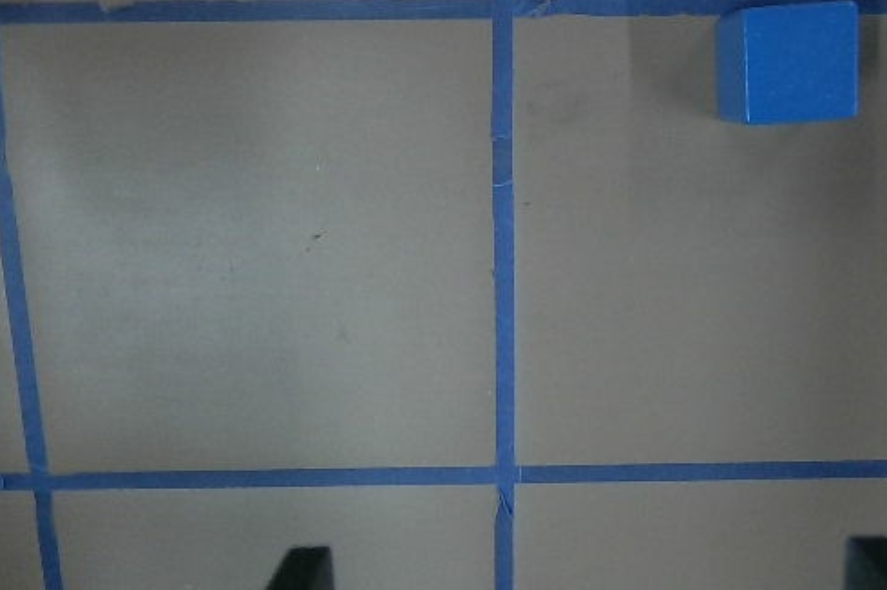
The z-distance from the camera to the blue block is 359 mm.
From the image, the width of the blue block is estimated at 62 mm.
